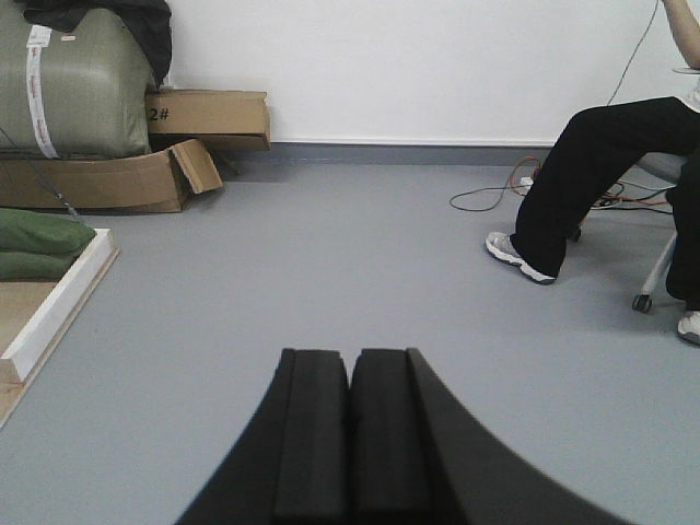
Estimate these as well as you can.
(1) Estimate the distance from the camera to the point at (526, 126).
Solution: 2.63 m
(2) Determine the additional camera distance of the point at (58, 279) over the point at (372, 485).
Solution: 1.65 m
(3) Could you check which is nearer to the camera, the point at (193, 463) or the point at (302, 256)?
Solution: the point at (193, 463)
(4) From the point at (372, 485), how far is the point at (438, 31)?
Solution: 2.52 m
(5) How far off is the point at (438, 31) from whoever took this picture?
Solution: 2.39 m
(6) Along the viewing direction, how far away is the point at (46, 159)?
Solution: 2.04 m
